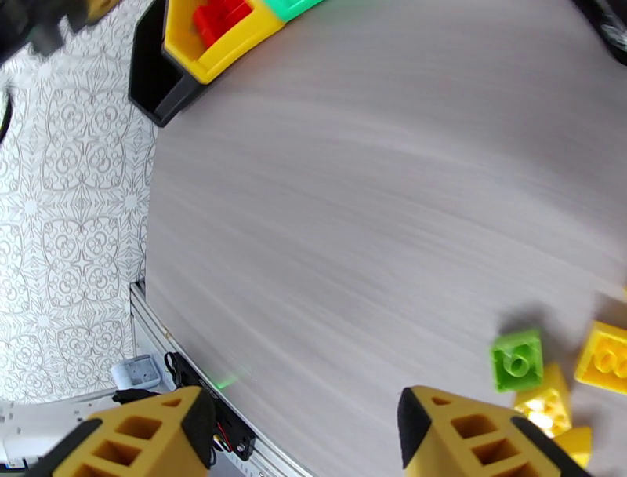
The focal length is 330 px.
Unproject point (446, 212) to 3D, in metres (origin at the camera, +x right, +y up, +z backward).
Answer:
(0.085, 0.019, -0.198)

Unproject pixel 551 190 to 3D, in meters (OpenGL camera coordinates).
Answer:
(0.139, 0.030, -0.151)

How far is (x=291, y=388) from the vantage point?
30.7 centimetres

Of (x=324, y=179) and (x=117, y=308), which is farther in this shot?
(x=117, y=308)

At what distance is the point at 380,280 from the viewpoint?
0.771 ft

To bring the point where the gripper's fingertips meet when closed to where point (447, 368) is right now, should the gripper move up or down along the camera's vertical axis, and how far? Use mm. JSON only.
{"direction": "down", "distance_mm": 38}

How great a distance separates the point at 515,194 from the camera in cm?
16.7

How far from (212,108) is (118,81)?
0.842 ft

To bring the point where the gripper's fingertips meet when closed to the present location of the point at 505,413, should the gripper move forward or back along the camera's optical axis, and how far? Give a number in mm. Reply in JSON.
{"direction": "back", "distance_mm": 26}

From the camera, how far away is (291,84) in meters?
0.272

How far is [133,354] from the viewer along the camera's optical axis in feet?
2.111

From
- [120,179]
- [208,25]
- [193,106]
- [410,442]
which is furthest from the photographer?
[120,179]

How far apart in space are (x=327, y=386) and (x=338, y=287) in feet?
0.310

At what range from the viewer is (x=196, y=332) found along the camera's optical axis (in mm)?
419

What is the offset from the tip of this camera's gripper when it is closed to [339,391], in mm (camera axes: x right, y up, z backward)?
(22, -81, -177)

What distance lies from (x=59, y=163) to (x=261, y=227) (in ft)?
1.311

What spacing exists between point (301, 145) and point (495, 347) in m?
0.212

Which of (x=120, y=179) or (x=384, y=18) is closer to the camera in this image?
(x=384, y=18)

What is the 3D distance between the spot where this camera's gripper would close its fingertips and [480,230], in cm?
14.9

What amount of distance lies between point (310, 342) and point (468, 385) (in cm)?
14.3

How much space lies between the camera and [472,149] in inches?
7.14

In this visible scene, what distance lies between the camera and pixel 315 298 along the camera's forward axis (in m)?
0.276

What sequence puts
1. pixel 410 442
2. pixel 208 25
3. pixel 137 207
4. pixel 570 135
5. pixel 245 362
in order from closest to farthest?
pixel 410 442 < pixel 570 135 < pixel 208 25 < pixel 245 362 < pixel 137 207

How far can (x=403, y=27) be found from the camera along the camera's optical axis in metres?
0.198

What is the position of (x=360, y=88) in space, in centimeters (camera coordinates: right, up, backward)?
(3.6, 11.6, -22.8)

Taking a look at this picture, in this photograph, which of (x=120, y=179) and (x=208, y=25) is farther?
(x=120, y=179)

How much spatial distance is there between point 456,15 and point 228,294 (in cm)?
34.6
